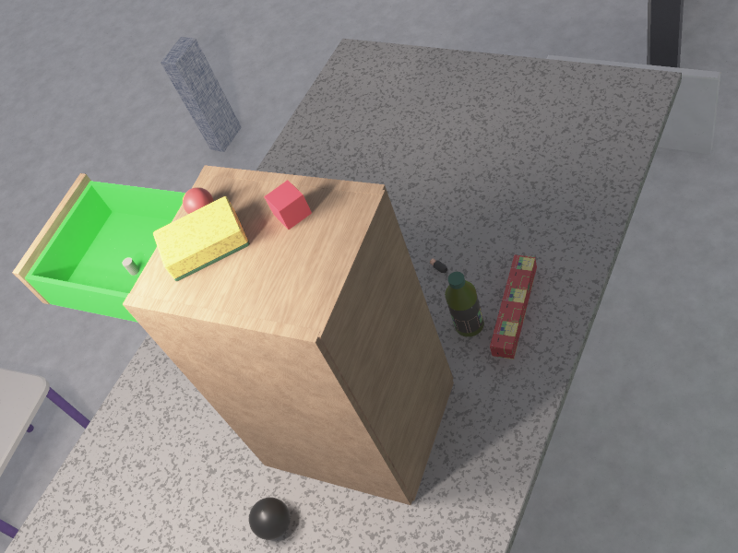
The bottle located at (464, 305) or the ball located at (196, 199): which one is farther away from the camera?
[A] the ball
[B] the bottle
B
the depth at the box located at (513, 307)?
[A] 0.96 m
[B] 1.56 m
B
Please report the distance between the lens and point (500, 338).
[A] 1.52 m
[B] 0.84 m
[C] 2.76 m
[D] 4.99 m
A
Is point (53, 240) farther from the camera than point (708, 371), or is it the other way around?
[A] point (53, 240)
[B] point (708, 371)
B
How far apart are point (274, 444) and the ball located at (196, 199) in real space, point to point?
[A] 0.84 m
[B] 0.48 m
B
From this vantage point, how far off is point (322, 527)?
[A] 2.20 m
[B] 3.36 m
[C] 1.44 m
C
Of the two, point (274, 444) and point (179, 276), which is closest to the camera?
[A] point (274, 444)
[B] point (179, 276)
B
